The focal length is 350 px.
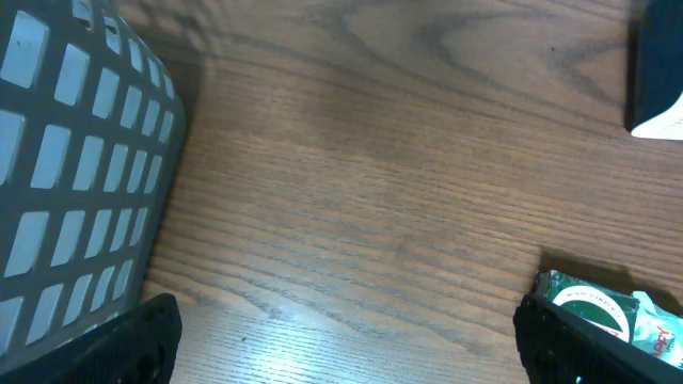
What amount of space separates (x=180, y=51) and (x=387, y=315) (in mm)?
280

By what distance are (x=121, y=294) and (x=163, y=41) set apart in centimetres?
20.8

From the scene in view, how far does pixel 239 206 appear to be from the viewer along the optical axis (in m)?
0.284

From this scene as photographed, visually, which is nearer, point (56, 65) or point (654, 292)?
point (56, 65)

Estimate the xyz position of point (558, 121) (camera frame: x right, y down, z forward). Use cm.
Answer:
(17.6, -5.9, 28.3)

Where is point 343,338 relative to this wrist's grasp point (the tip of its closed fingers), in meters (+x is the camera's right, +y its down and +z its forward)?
(0.000, 0.083, 0.181)

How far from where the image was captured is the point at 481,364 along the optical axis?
27.3 centimetres

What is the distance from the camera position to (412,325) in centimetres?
27.6

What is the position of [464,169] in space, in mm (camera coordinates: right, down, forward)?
(98, -20, 282)

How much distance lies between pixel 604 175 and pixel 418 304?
18.4cm

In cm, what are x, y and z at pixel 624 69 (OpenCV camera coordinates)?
(23.3, -10.2, 28.5)

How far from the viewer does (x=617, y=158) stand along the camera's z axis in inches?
11.04

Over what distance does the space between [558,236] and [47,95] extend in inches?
12.99

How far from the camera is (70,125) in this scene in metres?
0.148

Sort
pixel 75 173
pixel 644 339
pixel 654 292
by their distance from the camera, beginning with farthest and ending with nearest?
pixel 654 292 > pixel 644 339 > pixel 75 173

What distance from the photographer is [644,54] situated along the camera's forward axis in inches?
10.81

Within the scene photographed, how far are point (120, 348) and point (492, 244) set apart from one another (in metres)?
0.264

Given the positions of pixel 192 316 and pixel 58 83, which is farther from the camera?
pixel 192 316

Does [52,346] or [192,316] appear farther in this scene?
[192,316]

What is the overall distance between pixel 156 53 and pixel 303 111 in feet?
0.447

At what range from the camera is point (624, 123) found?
0.282 meters

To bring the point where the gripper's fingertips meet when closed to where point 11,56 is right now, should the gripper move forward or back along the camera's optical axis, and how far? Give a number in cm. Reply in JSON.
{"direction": "forward", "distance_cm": 2.0}

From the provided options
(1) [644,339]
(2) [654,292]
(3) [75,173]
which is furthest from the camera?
(2) [654,292]

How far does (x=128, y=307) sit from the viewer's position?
25.3 centimetres

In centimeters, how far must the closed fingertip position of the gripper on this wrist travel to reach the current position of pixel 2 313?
13.8

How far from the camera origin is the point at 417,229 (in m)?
0.280

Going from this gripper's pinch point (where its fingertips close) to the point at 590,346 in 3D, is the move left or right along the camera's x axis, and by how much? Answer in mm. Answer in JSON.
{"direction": "right", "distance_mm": 48}
